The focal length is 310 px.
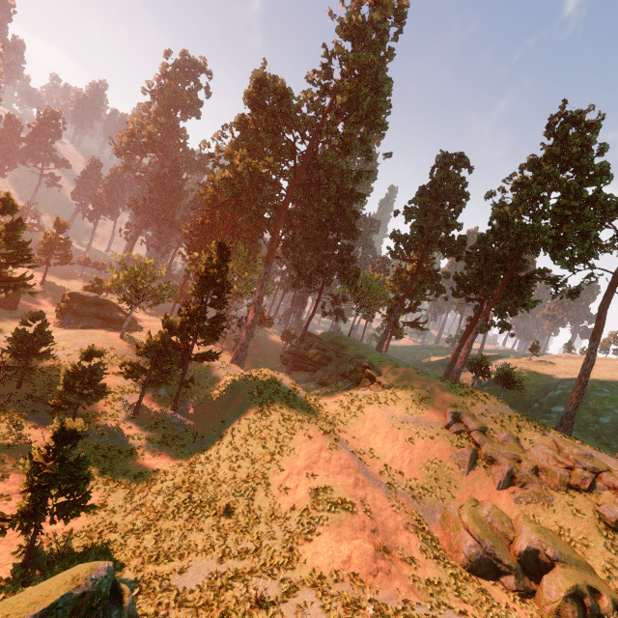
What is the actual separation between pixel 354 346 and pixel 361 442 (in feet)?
70.3

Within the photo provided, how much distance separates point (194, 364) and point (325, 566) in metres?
28.4

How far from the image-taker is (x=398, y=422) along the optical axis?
26.3m

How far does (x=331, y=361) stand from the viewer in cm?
4291

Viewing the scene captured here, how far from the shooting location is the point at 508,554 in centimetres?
1711

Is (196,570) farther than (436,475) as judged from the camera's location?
No

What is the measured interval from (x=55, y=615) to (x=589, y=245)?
40159 mm

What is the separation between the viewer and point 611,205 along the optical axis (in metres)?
30.3

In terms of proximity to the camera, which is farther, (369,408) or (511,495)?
(369,408)

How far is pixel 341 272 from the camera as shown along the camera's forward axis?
143ft

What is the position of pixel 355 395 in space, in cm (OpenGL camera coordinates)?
(473, -872, -3119)

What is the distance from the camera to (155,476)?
1944 centimetres

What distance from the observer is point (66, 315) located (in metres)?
38.1

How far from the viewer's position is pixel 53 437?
41.9 feet

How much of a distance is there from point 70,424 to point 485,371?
47.4m

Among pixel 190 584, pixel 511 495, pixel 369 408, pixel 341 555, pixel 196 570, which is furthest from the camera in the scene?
pixel 369 408

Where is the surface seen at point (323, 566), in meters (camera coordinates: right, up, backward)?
(0.61, -11.21, -13.46)

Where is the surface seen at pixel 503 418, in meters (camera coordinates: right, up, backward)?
(16.18, -9.11, -25.69)

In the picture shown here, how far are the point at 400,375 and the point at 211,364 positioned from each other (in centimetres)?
2181

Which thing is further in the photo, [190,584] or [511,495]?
[511,495]

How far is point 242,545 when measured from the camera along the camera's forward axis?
14531 mm

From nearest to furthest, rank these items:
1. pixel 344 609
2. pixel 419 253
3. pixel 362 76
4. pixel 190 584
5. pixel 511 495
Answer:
1. pixel 344 609
2. pixel 190 584
3. pixel 511 495
4. pixel 362 76
5. pixel 419 253

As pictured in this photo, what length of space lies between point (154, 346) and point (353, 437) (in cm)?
1811
